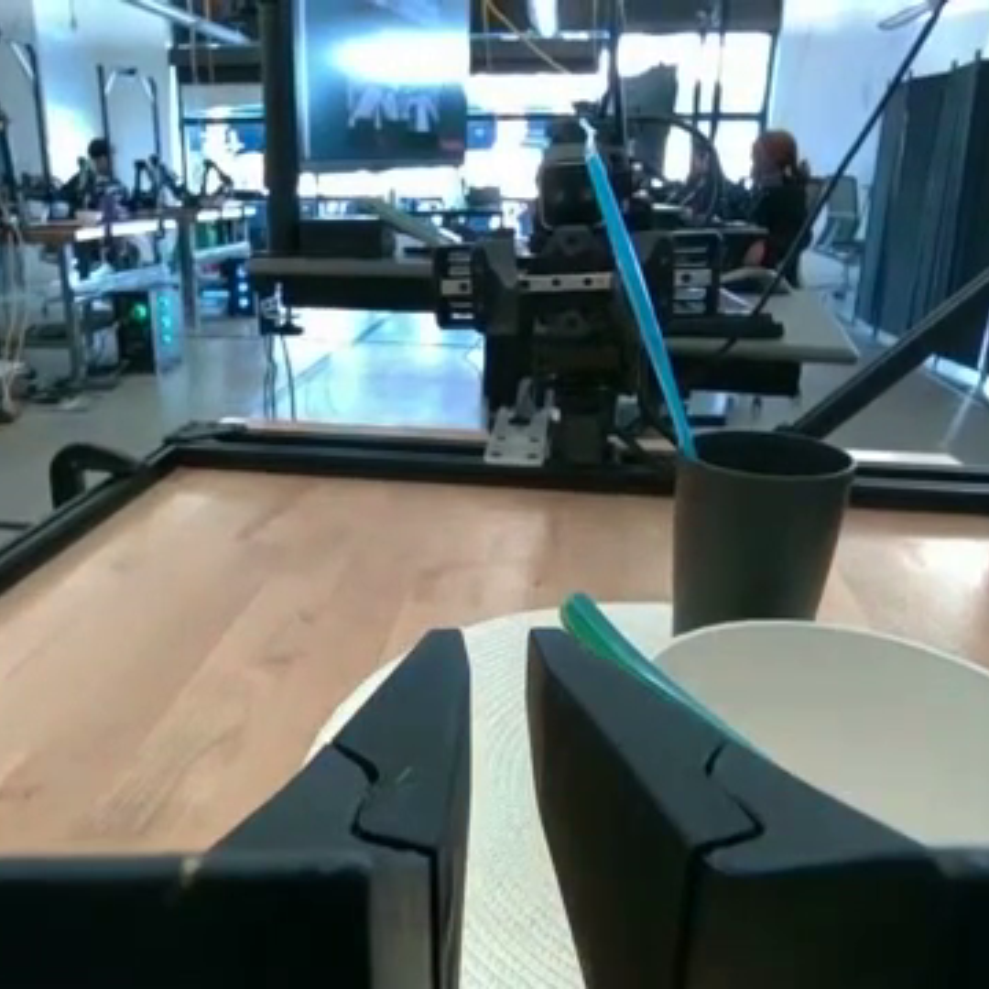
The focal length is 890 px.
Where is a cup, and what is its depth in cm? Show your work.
Location: (762, 493)
Edges: (674, 532), (839, 532)
Apparent size = 839 - 674 = 165 px
True size ≈ 6.9 cm
Depth = focal length * true size / apparent size = 890 * 6.9 / 165 = 37.2 cm
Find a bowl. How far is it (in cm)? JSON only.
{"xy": [872, 712], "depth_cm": 35.1}
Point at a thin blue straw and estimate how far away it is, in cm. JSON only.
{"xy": [627, 262], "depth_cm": 45.4}
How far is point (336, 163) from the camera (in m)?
1.230
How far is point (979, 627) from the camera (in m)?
0.521
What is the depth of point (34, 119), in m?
5.024
